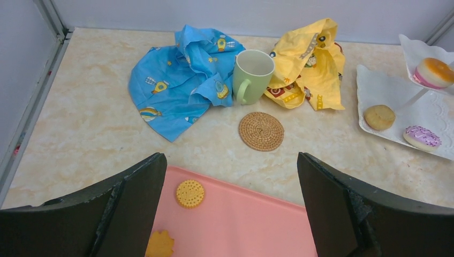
Q: At what distance from the camera does the blue cloth at (x=180, y=81) appear in cm? Reply in plain English.
A: Its depth is about 52.6 cm.
Q: Which is farther out, the round yellow biscuit at (x=189, y=190) or the yellow cloth at (x=308, y=56)? Reply in plain English.
A: The more distant is the yellow cloth.
Q: Would a 2 cm slot accommodate the round yellow biscuit at (x=189, y=190) widthwise?
A: no
Q: From the camera, how far is the pink tray at (x=243, y=223) in cm? Reply in plain English.
A: 38.3 cm from the camera.
